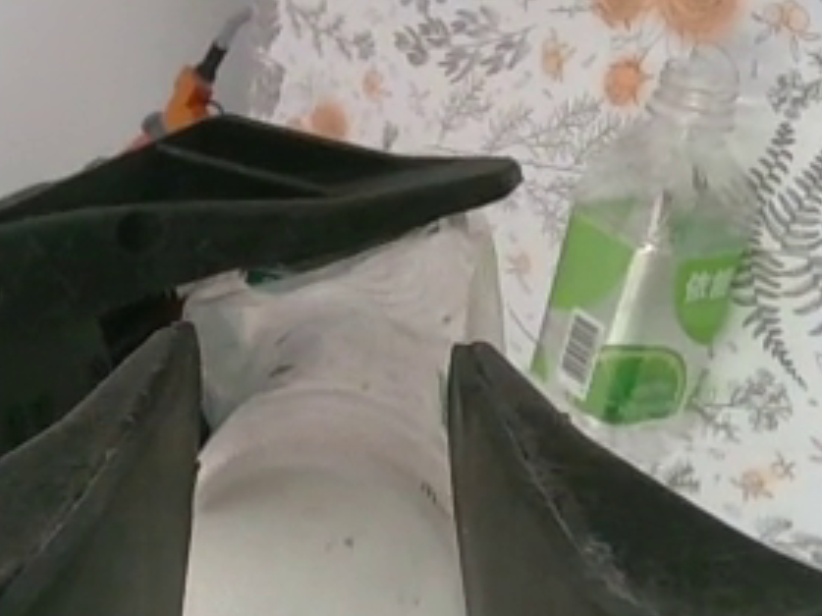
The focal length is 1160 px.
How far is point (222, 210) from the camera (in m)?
0.223
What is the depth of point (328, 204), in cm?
22.6
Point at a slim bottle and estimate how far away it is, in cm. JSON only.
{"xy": [658, 240], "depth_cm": 43.2}
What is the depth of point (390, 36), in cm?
63.9
